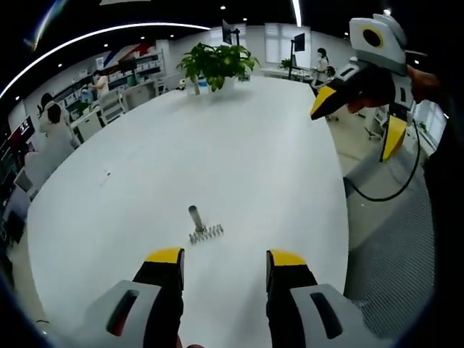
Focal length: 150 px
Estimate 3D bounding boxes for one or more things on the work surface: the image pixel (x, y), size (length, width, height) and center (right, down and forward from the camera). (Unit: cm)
- metal bolt: [193, 210], [1.1, 1.1, 5.7], [-4.8, 6.7, 20.5] cm

